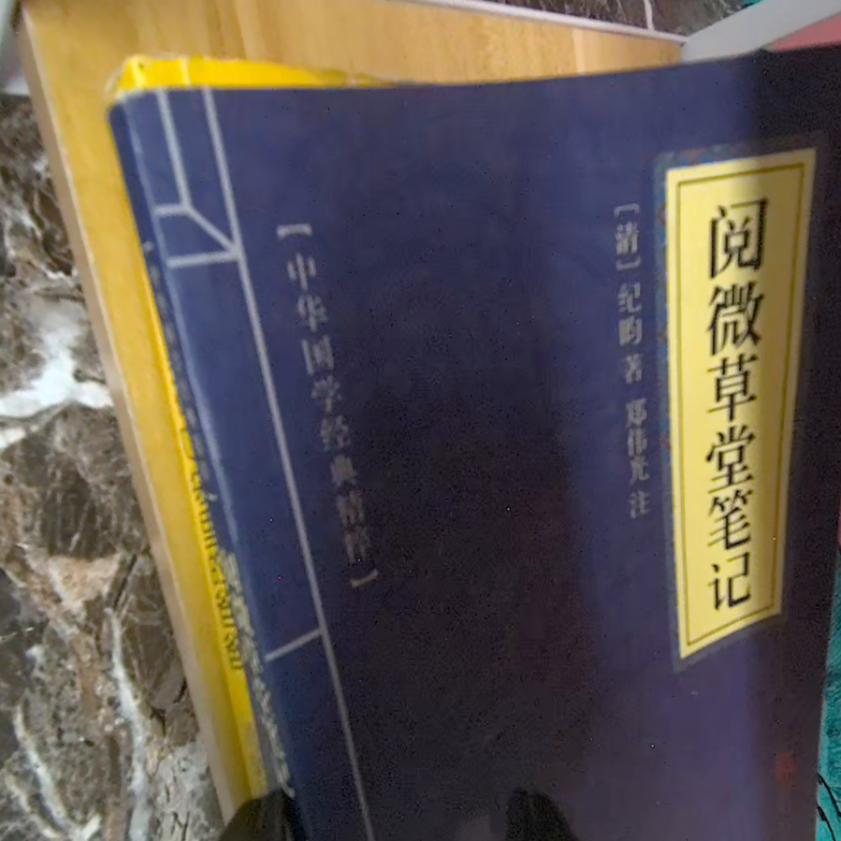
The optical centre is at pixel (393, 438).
(1) Tell me the x, y and z of the book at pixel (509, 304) as seen from the camera, in cm, with x right, y down, z forward.
Solution: (1.9, -2.5, 10.1)
(2) position of the yellow label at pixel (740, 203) wrt camera, x right, y down, z forward, units cm?
Solution: (6.3, -4.5, 11.4)
